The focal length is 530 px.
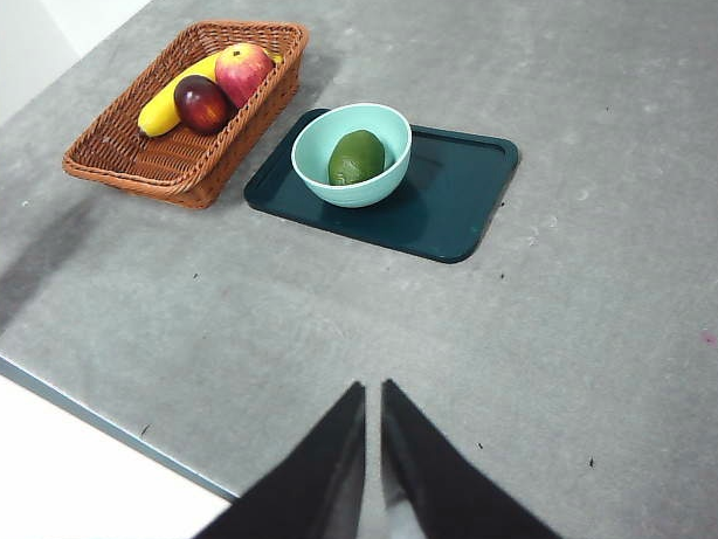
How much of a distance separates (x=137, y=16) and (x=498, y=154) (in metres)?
0.706

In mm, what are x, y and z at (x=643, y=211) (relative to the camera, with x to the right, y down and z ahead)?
(255, -52, 468)

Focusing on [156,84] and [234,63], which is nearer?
[234,63]

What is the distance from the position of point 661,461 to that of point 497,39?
1.720ft

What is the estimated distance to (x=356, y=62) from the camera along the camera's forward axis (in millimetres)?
697

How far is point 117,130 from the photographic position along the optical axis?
63.5 centimetres

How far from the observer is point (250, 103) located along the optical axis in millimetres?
589

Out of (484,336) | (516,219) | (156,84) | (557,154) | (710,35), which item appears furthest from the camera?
(156,84)

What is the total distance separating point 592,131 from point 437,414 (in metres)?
0.338

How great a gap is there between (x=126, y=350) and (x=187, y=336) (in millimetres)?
59

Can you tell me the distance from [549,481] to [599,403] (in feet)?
0.224

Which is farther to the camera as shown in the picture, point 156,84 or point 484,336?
point 156,84

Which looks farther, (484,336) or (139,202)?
(139,202)

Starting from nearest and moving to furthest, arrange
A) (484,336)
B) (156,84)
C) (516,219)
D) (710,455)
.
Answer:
(710,455) → (484,336) → (516,219) → (156,84)

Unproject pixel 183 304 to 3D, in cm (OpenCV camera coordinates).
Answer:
(-17.0, 3.4, 51.4)

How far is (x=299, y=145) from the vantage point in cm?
52.4

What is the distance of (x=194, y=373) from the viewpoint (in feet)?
1.525

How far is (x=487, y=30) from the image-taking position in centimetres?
67.9

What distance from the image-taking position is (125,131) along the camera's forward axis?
642 mm

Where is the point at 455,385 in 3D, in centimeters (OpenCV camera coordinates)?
(7.5, 9.0, 40.9)

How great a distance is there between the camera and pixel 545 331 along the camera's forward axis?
0.420m

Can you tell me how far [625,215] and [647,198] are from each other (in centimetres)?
2.9

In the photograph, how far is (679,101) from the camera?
0.537 m
